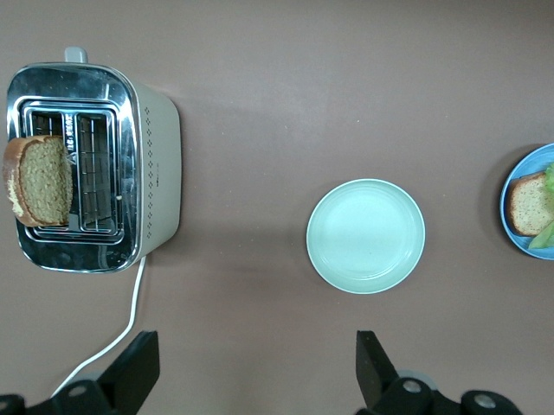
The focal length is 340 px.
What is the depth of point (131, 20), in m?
0.54
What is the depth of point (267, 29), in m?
0.54
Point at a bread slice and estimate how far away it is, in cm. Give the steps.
Pixel: (37, 168)
Edge pixels: (33, 137), (42, 225)
Span in the image = sqrt((42 - 33)^2 + (225 - 137)^2) = 88 px
True span ≈ 9.9 cm
Depth = focal length * true span / span in the image = 340 * 9.9 / 88 = 38.2 cm
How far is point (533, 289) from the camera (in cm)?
59.6
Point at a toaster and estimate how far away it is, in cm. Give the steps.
Pixel: (118, 127)
Edge pixels: (89, 64), (102, 271)
Span in the image = sqrt((102 - 89)^2 + (271 - 64)^2) = 207 px
True span ≈ 24.3 cm
Depth = focal length * true span / span in the image = 340 * 24.3 / 207 = 39.9 cm
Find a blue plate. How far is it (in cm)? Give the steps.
Pixel: (366, 226)
Edge pixels: (306, 236), (424, 236)
Span in the image = 424 - 306 = 118 px
True span ≈ 19.9 cm
Depth = focal length * true span / span in the image = 340 * 19.9 / 118 = 57.3 cm
